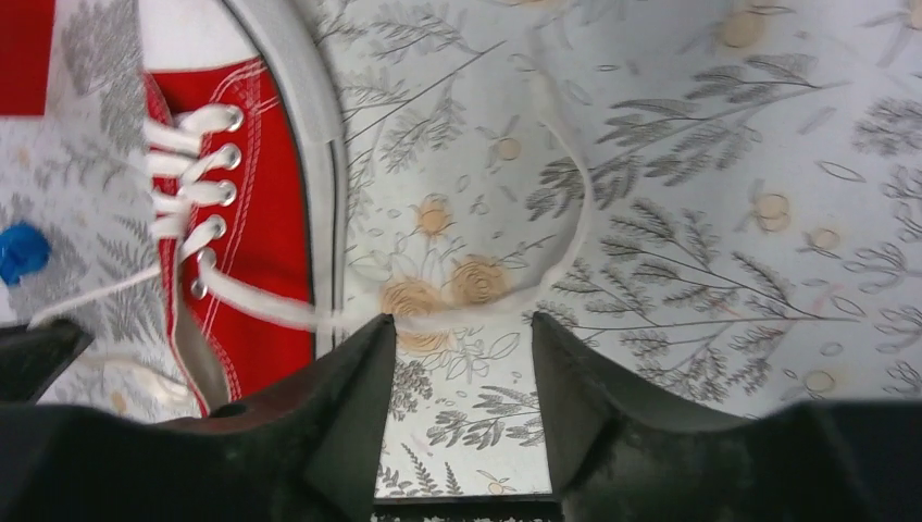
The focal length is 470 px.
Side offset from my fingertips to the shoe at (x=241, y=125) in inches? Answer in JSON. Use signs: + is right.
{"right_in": -3.7}
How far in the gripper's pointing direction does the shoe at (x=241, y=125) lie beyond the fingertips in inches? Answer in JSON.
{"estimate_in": 3.6}
